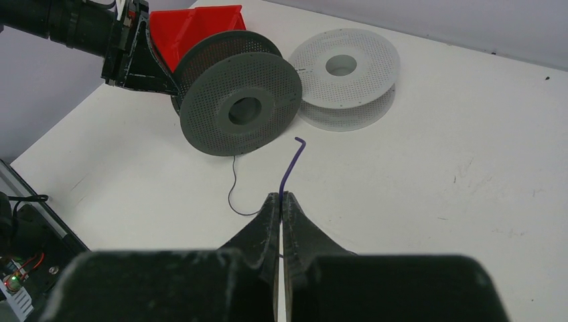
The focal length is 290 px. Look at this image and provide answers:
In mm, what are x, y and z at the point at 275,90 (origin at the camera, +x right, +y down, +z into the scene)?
(-14, -116, 459)

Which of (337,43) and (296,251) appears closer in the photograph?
(296,251)

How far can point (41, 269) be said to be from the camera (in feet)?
1.599

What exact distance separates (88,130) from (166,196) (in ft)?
0.971

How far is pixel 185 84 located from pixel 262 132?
15.1 cm

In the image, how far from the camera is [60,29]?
0.313 meters

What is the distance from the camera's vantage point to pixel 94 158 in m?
0.603

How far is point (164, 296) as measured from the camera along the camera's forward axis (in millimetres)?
30

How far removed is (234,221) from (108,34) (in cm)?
30.7

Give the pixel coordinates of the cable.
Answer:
[291,165]

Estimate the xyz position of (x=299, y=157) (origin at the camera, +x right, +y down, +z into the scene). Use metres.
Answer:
(0.025, -0.010, 0.510)

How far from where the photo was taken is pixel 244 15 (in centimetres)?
76.7

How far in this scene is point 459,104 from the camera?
0.503 metres

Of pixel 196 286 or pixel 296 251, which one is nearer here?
pixel 196 286

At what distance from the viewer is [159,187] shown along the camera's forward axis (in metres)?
0.536

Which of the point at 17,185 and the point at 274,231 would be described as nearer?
the point at 274,231

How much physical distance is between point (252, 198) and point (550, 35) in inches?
22.86

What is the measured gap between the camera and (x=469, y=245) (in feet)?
1.277
